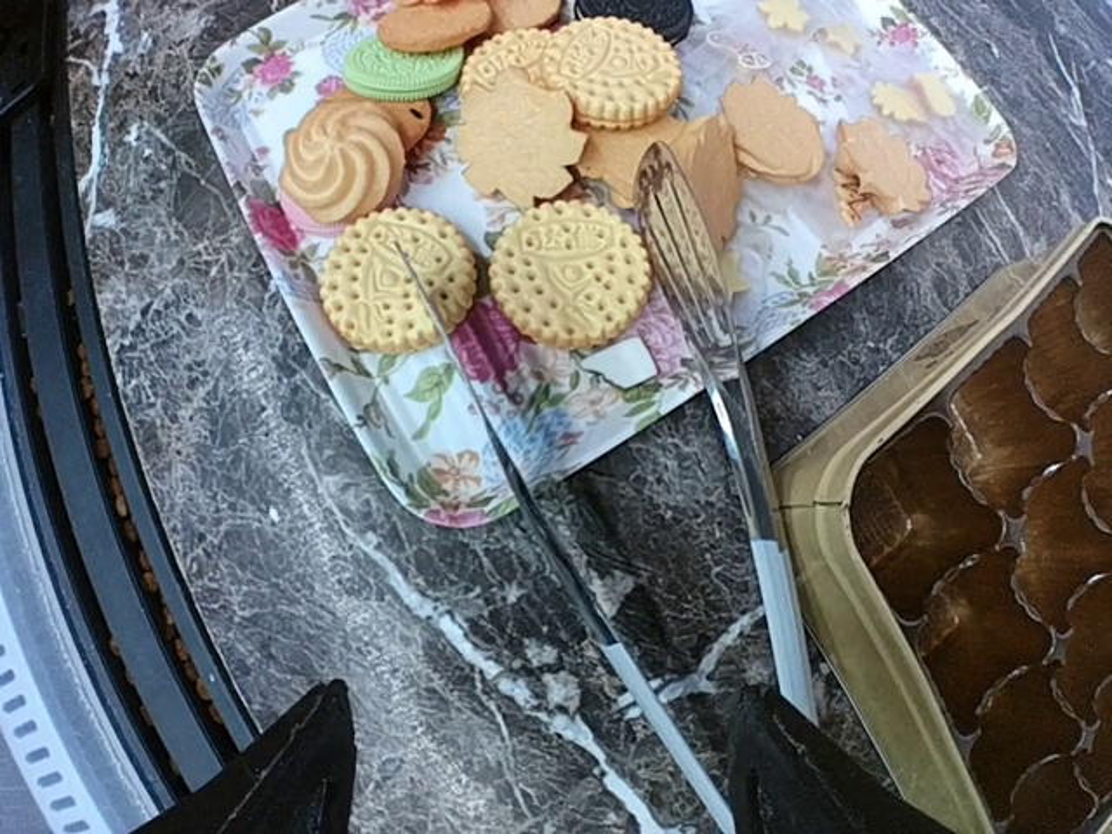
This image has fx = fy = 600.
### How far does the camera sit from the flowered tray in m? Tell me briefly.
Estimated at 0.177 m.

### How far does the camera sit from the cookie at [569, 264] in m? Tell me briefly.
Estimated at 0.172 m.

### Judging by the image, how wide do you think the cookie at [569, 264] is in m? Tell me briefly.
Looks like 0.046 m.

